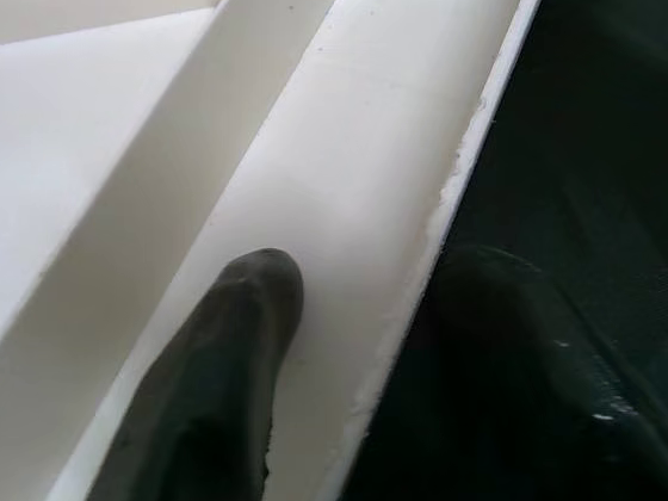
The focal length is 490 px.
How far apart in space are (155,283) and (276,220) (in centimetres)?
3.4

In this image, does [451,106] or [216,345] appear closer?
[216,345]

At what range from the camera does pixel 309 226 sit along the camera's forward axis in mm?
124

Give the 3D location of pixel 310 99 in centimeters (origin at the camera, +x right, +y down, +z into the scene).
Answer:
(-0.7, -4.5, 14.4)

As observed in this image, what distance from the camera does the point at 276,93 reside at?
0.483ft

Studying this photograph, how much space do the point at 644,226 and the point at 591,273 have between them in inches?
0.68

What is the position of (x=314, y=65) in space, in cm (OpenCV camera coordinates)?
(-0.6, -5.8, 15.1)

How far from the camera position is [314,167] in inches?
5.21

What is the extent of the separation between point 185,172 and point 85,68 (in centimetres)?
10.3

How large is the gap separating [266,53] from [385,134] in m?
0.04

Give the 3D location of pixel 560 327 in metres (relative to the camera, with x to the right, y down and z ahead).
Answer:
(0.030, 0.010, 0.064)

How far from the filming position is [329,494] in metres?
0.07

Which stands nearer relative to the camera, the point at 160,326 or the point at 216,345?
the point at 216,345

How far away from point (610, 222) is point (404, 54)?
0.252 feet

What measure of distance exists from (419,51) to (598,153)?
0.06 metres

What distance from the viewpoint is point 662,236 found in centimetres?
10.5

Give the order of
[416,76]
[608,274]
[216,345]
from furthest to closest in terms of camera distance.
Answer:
1. [416,76]
2. [608,274]
3. [216,345]

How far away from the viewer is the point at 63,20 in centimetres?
20.0

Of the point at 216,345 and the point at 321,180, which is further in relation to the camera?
the point at 321,180

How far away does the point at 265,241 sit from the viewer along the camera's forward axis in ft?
0.41

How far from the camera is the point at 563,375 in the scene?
0.06m

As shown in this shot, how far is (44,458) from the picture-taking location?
100 mm

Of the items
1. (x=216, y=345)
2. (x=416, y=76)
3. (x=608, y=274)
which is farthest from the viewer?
(x=416, y=76)
